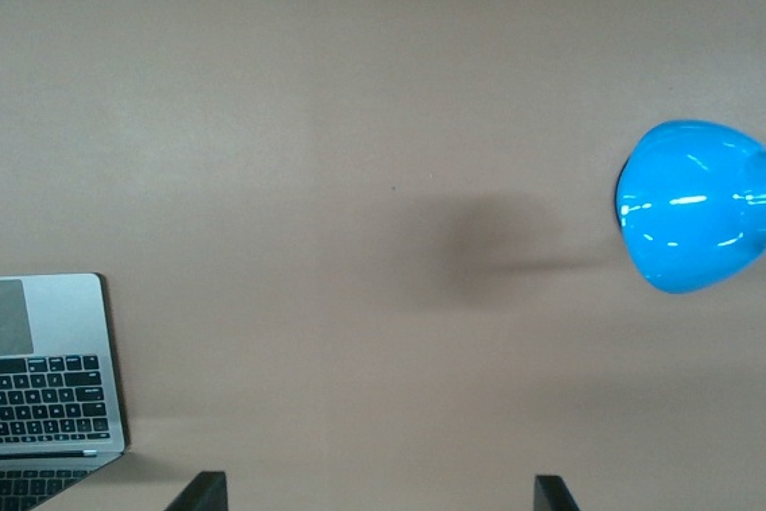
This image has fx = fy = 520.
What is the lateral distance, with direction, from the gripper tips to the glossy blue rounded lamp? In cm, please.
Best guess: 18.8 centimetres to the right.

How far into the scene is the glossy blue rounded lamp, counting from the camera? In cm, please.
31.8 centimetres from the camera.

